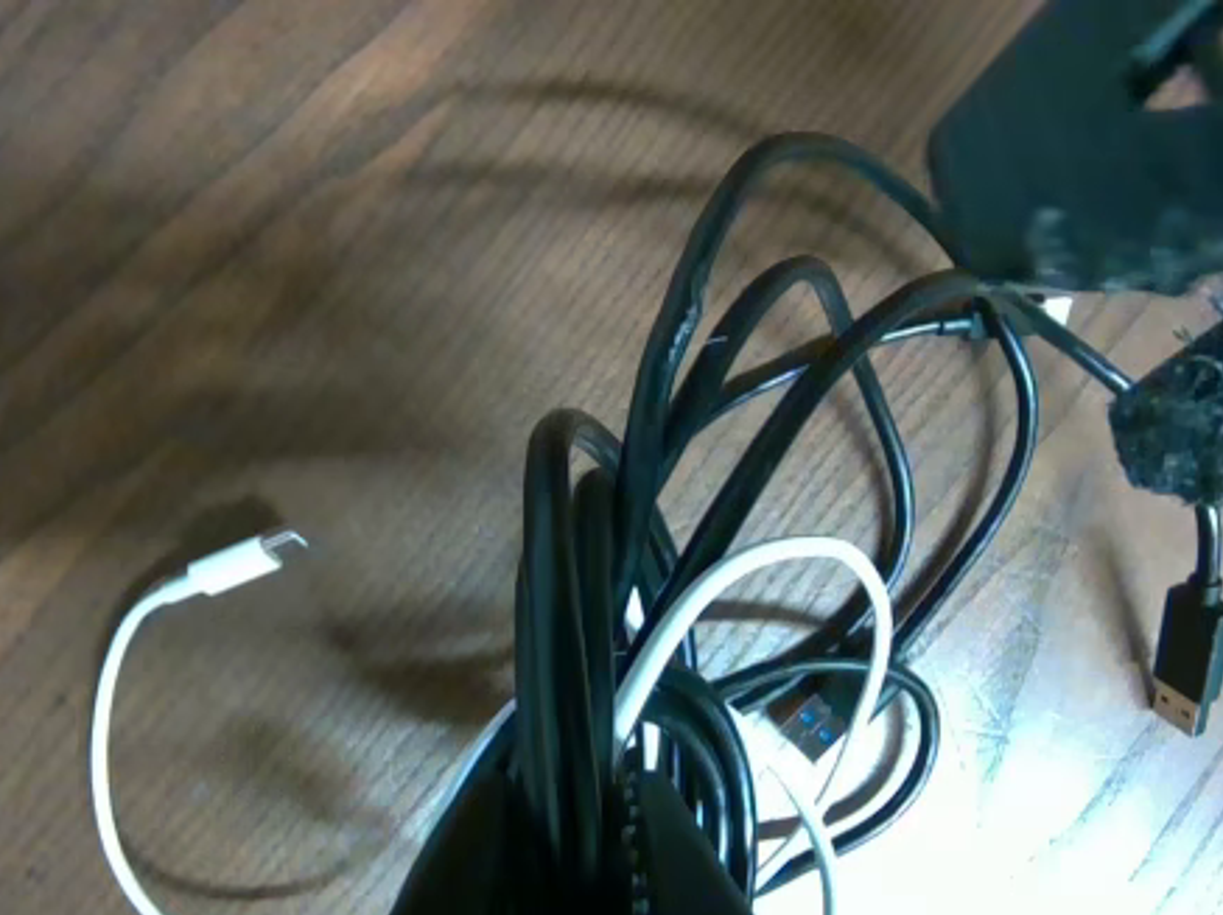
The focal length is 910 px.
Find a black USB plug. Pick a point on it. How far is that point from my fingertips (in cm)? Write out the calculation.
Where the fingertips would meet: pixel (563, 826), depth ≈ 9.5 cm
Black USB plug: pixel (1199, 616), depth ≈ 23.4 cm
Forward = object depth - fingertip depth = 23.4 - 9.5 = 13.9 cm
Right of the fingertips ≈ 16.3 cm
Down from the fingertips ≈ -0.5 cm
Straight-line distance = √(forward² + right² + down²) = √(13.9² + 16.3² + (-0.5)²) = 21.4 cm
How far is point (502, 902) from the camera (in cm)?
7.4
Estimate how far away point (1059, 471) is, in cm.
23.7
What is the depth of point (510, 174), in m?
0.214
